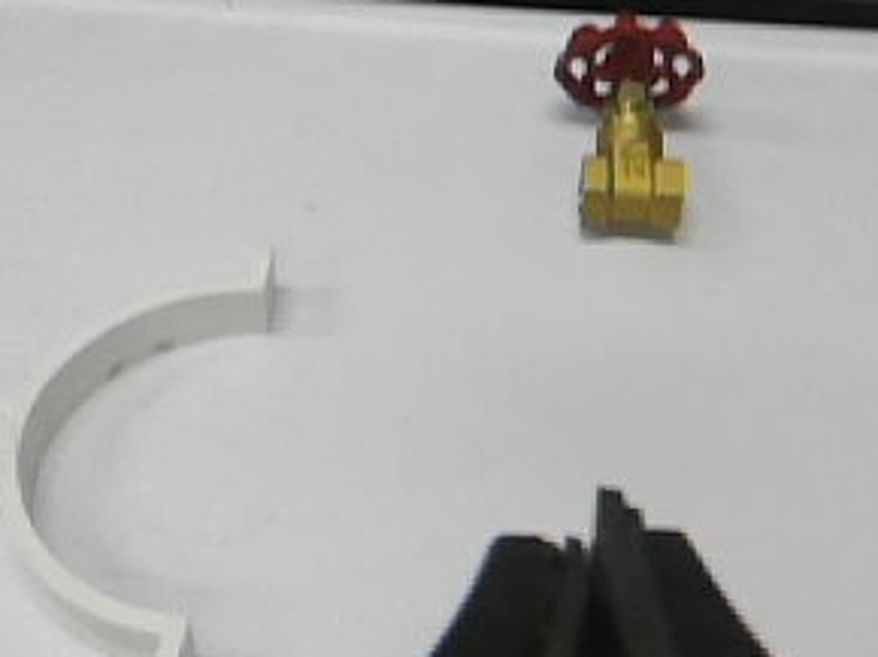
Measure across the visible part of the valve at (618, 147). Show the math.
Actual size: about 7.4 cm
Endpoints: (606, 232), (637, 16)
Apparent size = sqrt((637 - 606)^2 + (232 - 16)^2) = 218 px
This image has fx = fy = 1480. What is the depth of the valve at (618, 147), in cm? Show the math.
Depth = focal length * actual size / apparent size = 1480 * 7.4 / 218 = 50.2 cm
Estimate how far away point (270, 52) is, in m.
0.546
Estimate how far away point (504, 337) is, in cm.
46.4
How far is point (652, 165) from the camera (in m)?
0.490
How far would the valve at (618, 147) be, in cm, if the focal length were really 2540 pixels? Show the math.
Depth = focal length * actual size / apparent size = 2540 * 7.4 / 218 = 86.2 cm
